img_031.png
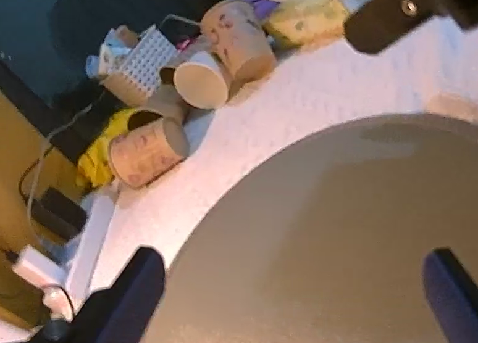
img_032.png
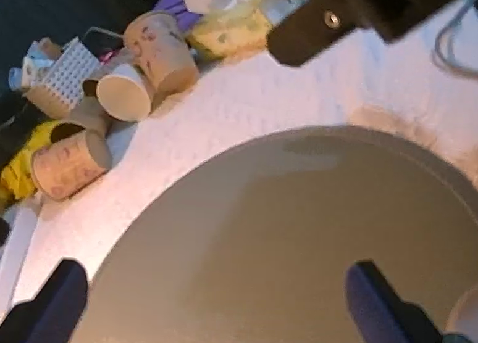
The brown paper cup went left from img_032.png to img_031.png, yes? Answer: no
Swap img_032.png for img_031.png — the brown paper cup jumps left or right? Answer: right
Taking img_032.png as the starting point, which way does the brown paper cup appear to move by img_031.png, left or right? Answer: right
